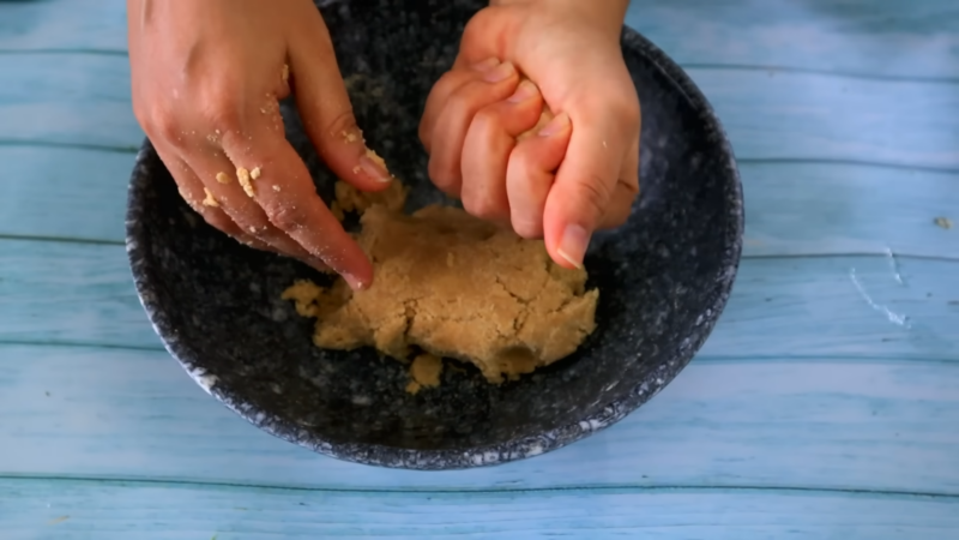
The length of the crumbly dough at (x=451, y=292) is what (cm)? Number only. 14.2
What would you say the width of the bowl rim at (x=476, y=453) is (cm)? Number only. 22.0
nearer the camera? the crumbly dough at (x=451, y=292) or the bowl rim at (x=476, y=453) bowl rim
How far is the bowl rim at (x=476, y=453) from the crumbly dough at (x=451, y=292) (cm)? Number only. 9.5
